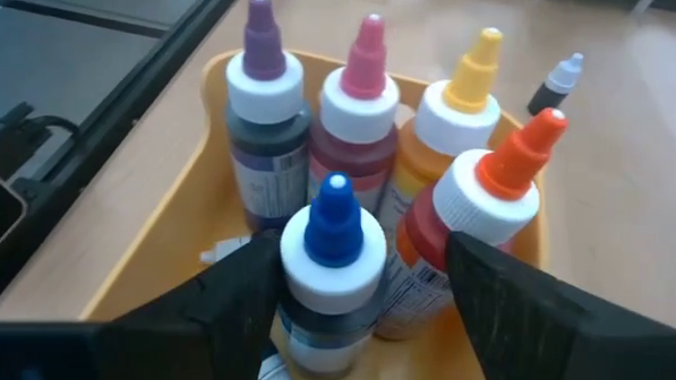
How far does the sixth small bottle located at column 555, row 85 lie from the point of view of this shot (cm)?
25.6 cm.
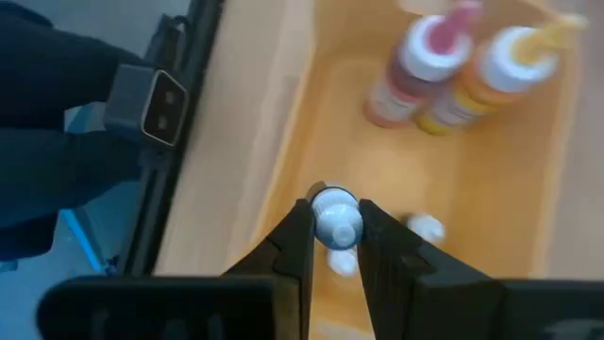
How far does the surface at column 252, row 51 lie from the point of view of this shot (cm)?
24.2 cm.
